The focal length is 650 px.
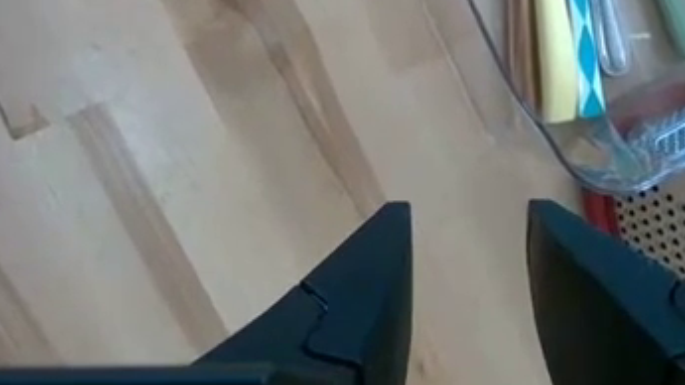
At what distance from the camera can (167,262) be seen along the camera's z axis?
0.331 metres

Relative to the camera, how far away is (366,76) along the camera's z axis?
0.331 m

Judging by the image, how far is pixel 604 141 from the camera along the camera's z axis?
336 mm

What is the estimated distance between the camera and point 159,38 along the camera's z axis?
31.8cm

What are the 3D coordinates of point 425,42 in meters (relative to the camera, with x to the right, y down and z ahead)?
(0.044, -0.079, 0.332)

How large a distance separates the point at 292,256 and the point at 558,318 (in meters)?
0.254

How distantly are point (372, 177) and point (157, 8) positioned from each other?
134 millimetres

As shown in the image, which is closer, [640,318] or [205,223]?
[640,318]

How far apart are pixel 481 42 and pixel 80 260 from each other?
0.743 feet

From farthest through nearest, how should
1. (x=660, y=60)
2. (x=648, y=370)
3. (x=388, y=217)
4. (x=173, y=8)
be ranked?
(x=660, y=60)
(x=173, y=8)
(x=388, y=217)
(x=648, y=370)

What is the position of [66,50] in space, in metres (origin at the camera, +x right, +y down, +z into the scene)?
(-0.128, -0.067, 0.314)

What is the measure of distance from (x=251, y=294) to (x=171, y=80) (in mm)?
113

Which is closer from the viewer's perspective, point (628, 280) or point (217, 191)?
point (628, 280)

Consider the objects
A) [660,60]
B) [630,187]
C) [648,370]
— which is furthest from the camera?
[660,60]

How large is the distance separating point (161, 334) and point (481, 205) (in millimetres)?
173

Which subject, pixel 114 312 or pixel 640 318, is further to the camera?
pixel 114 312

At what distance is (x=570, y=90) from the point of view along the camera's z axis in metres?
0.326

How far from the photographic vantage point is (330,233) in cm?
33.8

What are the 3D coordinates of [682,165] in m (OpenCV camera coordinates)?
(0.141, -0.011, 0.253)

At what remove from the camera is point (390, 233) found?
0.092 meters

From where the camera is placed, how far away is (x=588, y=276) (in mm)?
77

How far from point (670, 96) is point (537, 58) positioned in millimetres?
87

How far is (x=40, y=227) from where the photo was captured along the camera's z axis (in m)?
0.323
